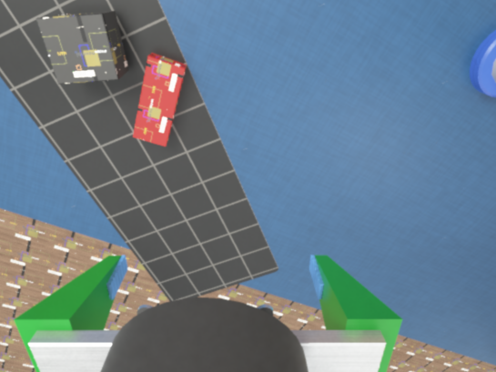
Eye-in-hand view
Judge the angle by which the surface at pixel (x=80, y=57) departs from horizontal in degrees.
0°

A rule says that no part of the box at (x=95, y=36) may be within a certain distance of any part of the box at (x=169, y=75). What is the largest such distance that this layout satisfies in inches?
0.9 inches

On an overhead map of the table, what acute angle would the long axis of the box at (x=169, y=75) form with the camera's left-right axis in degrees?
70°

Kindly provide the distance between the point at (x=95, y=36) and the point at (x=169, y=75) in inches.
3.5 inches

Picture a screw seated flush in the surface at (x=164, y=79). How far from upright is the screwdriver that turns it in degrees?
0°

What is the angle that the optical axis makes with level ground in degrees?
61°

